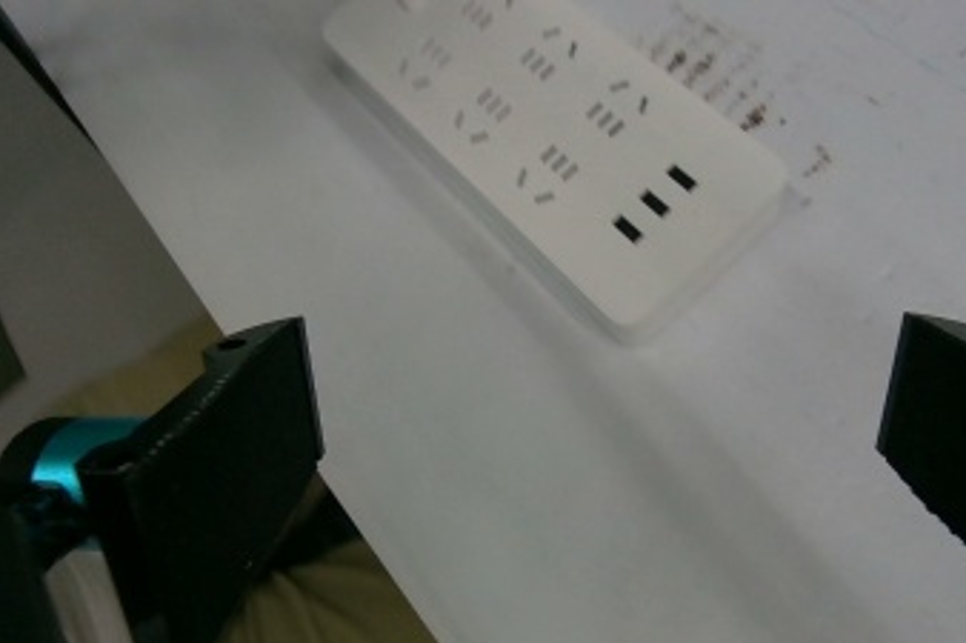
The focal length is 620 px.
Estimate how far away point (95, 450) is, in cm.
6.4
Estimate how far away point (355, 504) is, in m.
0.259
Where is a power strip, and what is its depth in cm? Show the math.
Location: (615, 172)
Edge pixels: (480, 193), (618, 40)
Size in pixels = sqrt((618 - 480)**2 + (193 - 40)**2) = 206 px
Real size ~ 8.5 cm
Depth = focal length * real size / size in pixels = 620 * 8.5 / 206 = 25.6 cm
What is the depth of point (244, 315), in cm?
29.7
